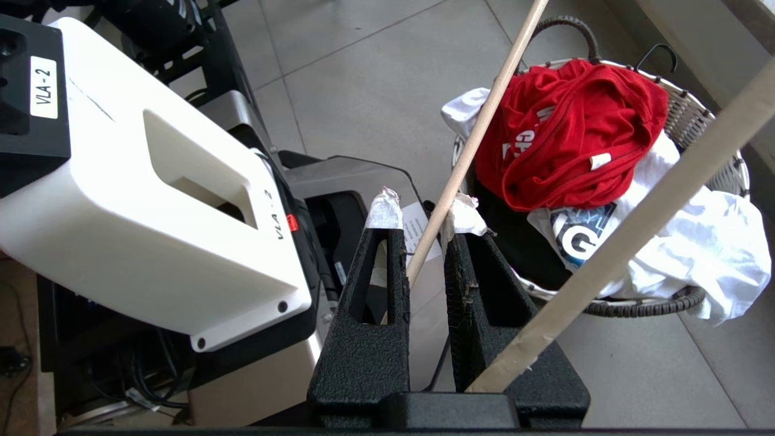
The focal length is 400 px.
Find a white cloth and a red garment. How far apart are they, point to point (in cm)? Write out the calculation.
White cloth: at (706, 253), depth ≈ 45.9 cm
Red garment: at (606, 118), depth ≈ 50.2 cm
Offset in the image plane ≈ 19.1 cm
Depth offset = 50.2 - 45.9 = 4.3 cm
Straight-line distance = √(offset in the image plane² + depth offset²) = √(19.1² + 4.3²) = 19.6 cm
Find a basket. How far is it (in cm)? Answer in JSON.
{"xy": [690, 117], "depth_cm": 55.2}
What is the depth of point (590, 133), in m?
0.499
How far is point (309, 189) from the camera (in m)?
0.764
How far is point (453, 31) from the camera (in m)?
1.104
